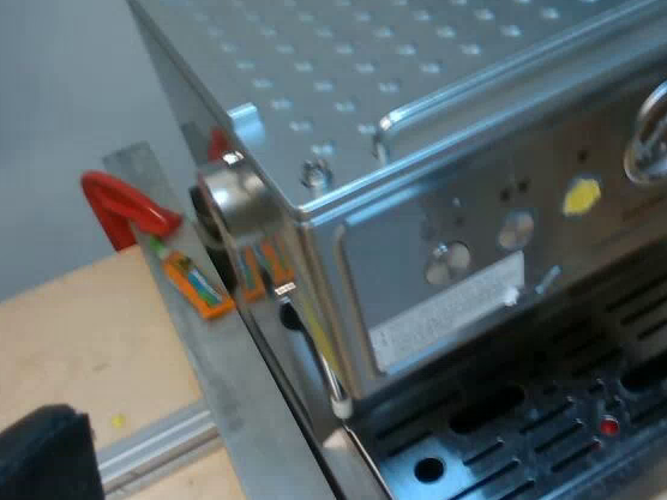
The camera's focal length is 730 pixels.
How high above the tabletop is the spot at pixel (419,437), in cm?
About 5.4 cm

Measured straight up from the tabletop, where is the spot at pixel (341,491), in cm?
About 4.6 cm

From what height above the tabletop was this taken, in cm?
About 45.8 cm

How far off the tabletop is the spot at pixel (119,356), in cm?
About 0.0 cm

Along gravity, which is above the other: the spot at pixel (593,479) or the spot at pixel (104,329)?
The spot at pixel (593,479)

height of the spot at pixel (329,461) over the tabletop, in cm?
About 4.8 cm

